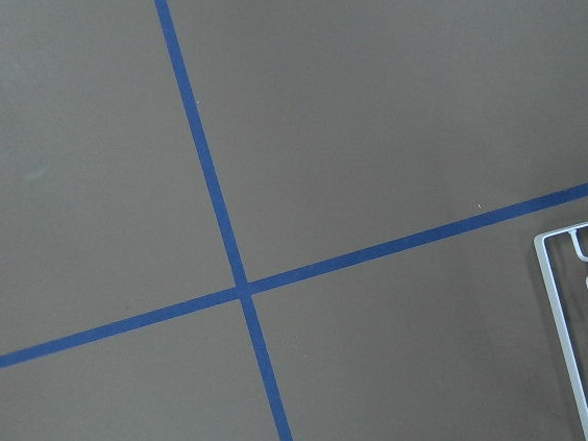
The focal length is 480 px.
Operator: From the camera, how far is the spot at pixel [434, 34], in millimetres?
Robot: 395 mm.
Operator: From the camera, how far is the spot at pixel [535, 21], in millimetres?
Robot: 392 mm.
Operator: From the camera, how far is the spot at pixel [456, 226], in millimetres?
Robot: 392 mm.
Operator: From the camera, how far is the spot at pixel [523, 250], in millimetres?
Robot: 390 mm.
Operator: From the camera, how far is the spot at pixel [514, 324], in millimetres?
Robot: 389 mm.
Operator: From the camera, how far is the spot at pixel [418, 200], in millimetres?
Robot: 394 mm.
